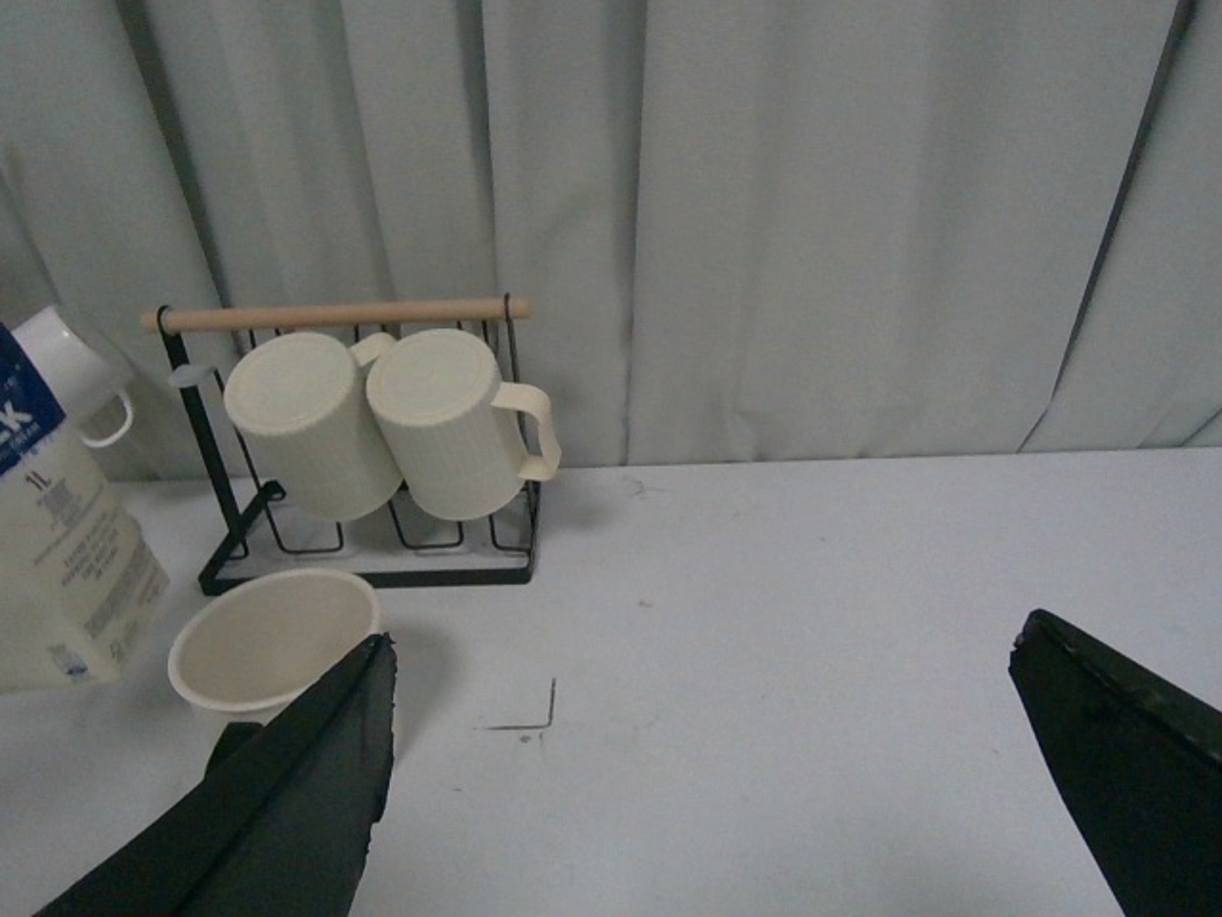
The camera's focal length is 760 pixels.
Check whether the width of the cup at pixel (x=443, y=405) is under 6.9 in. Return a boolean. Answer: true
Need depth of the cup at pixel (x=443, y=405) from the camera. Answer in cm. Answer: 41.4
